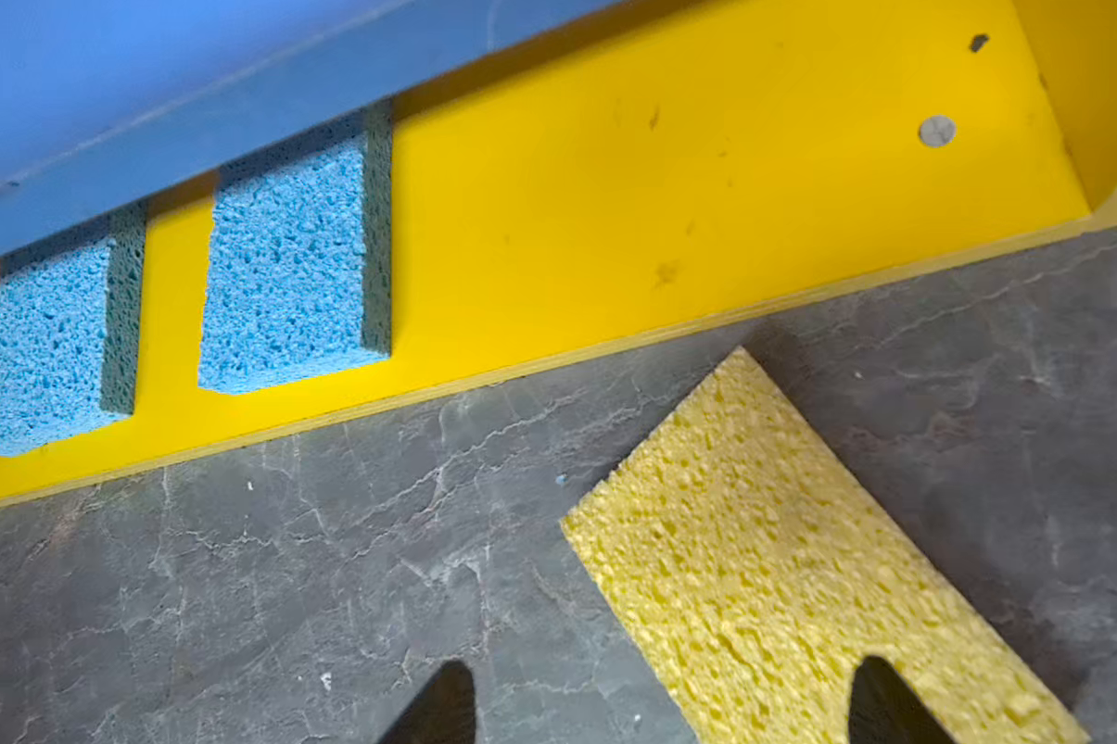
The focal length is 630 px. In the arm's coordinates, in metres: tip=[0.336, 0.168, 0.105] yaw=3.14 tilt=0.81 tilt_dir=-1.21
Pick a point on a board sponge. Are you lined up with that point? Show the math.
Board sponge: at (754, 568)
Spot straight below the gripper: (749, 624)
Offset right in the picture ≈ 0.001 m
Offset up in the picture ≈ 0.013 m
Picture right, in the arm's axes = (cos(yaw), sin(yaw)) = (cos(3.14), sin(3.14)) = (-1.000, 0.002)
Picture up, in the arm's axes = (-sin(yaw), cos(yaw)) = (-0.002, -1.000)
Move = offset right × picture right + offset up × picture up = 0.001 × (-1.000, 0.002) + 0.013 × (-0.002, -1.000) = (-0.001, -0.013) m
Target = tip + move = (0.336, 0.168) + (-0.001, -0.013) = (0.335, 0.155) m
Distance to move = √((-0.001)² + (-0.013)²) = 0.013 m
Lined up (within 0.02 m)? 0.013 < 0.02, so yes
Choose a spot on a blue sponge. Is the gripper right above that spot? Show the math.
Blue sponge: at (297, 317)
Spot straight below the gripper: (749, 624)
Offset right in the picture ≈ -0.157 m
Offset up in the picture ≈ 0.093 m
Picture right, in the arm's axes = (cos(yaw), sin(yaw)) = (cos(3.14), sin(3.14)) = (-1.000, 0.002)
Picture up, in the arm's axes = (-sin(yaw), cos(yaw)) = (-0.002, -1.000)
Move = offset right × picture right + offset up × picture up = -0.157 × (-1.000, 0.002) + 0.093 × (-0.002, -1.000) = (0.157, -0.093) m
Target = tip + move = (0.336, 0.168) + (0.157, -0.093) = (0.493, 0.075) m
Distance to move = √(0.157² + (-0.093)²) = 0.182 m
Lined up (within 0.02 m)? 0.182 ≥ 0.02, so no
